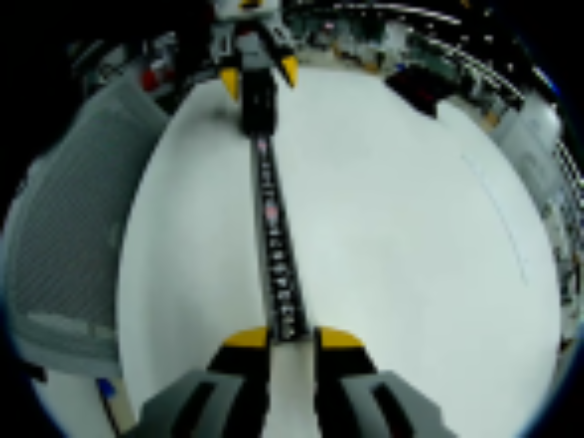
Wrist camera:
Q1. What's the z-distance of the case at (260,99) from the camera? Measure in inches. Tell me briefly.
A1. Roughly 7.8 inches.

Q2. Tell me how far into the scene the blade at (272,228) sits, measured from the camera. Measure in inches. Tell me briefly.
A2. Depth: 6.2 inches.

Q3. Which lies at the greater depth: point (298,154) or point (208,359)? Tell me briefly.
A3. The farther one is point (298,154).

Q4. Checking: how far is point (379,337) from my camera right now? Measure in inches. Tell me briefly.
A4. It's about 4.9 inches away.

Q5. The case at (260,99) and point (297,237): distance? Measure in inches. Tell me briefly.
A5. About 7.1 inches.

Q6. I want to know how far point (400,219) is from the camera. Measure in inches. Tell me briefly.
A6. Around 6.9 inches.

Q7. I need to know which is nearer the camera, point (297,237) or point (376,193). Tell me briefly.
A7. Point (297,237).

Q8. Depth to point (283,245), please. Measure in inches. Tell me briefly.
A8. It's about 5.9 inches away.

